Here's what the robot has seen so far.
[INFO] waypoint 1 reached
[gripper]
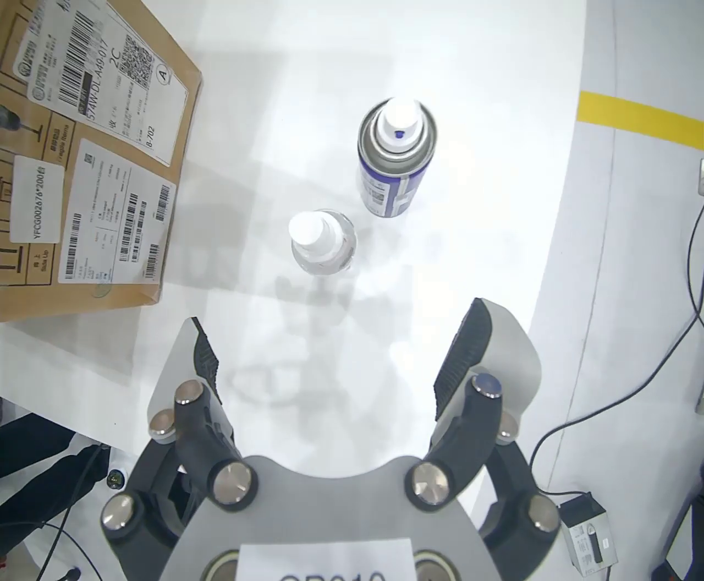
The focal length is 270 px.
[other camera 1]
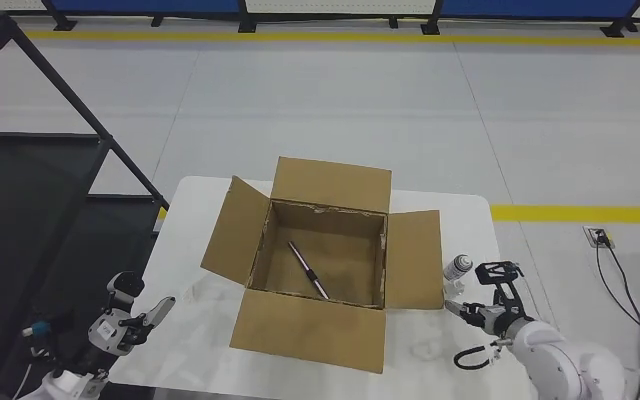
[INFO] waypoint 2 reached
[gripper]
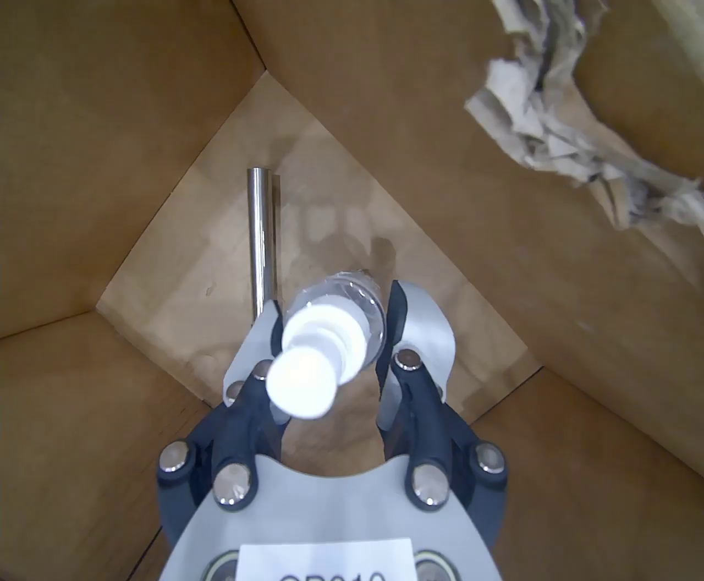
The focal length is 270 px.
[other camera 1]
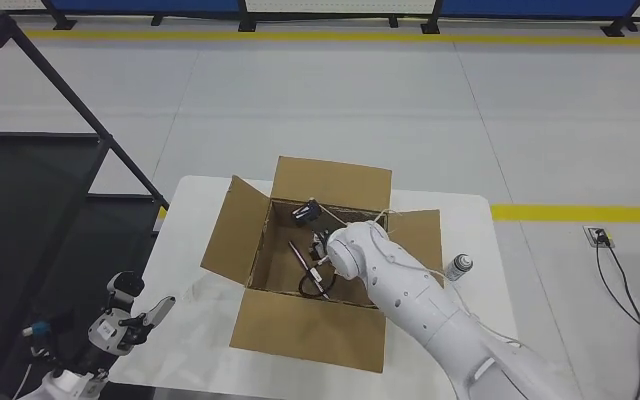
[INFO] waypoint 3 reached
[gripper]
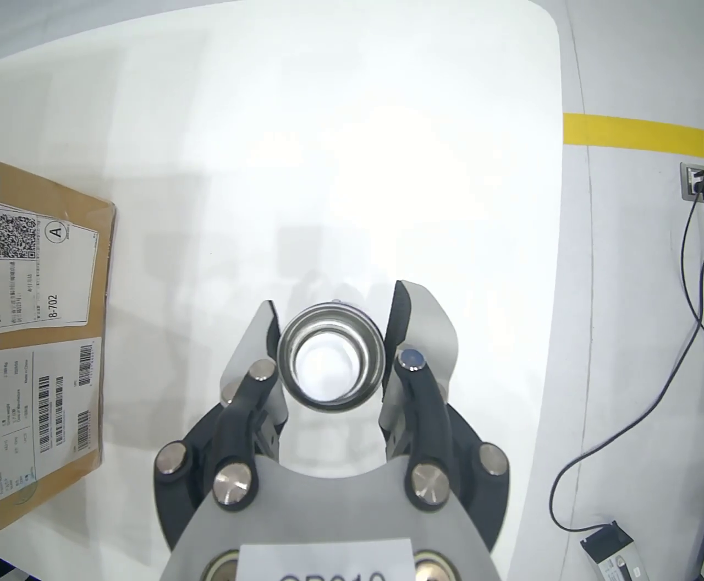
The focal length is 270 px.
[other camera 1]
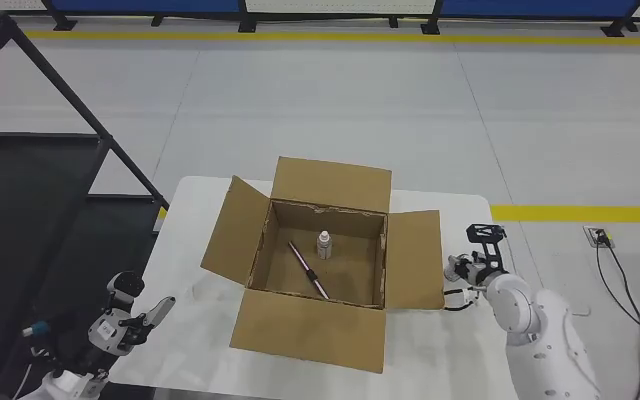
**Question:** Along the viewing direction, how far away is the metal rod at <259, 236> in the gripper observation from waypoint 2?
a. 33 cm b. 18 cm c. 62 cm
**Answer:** b

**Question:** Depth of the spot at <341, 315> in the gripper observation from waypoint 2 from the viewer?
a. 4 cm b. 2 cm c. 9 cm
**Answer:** c

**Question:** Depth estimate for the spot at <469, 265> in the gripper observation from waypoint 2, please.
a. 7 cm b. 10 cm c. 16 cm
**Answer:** c

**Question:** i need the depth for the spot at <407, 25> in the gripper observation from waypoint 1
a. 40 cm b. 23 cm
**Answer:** b

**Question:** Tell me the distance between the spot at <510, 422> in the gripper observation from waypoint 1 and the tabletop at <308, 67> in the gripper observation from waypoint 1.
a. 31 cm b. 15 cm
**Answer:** a

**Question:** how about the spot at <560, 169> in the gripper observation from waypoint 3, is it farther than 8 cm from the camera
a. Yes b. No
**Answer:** a

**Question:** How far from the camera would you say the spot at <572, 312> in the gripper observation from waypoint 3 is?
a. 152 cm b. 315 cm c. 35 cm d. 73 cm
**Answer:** d

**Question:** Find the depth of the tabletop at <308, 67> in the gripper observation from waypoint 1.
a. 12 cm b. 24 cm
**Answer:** b

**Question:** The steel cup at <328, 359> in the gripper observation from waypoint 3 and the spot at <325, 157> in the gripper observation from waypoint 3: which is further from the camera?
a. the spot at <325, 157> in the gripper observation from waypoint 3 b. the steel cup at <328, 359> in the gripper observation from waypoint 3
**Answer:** a

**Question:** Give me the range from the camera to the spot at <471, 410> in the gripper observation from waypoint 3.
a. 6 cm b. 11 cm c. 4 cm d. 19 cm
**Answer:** d

